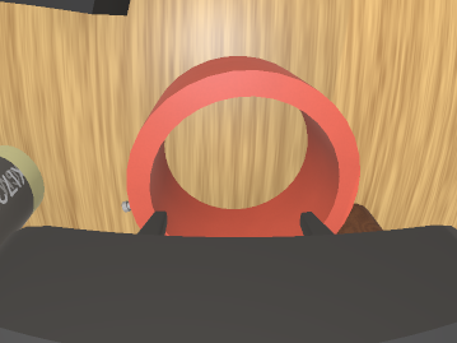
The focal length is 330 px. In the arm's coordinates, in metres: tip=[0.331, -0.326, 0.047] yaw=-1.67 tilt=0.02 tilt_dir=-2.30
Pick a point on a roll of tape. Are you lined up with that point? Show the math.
Roll of tape: pixel (275, 217)
Where the gripper would land: (227, 167)
Error right in the image ≈ 0.024 m
Error up in the image ≈ -0.021 m
Image right, in the arm's axes = (cos(yaw), sin(yaw)) = (cos(-1.67), sin(-1.67)) = (-0.099, -0.995)
Image up, in the arm's axes = (-sin(yaw), cos(yaw)) = (0.995, -0.099)
Move = error right × image right + error up × image up = 0.024 × (-0.099, -0.995) + (-0.021) × (0.995, -0.099) = (-0.023, -0.022) m
Target = tip + move = (0.331, -0.326) + (-0.023, -0.022) = (0.308, -0.348) m
Distance to move = √((-0.023)² + (-0.022)²) = 0.032 m
Lined up (within 0.02 m)? 0.032 ≥ 0.02, so no
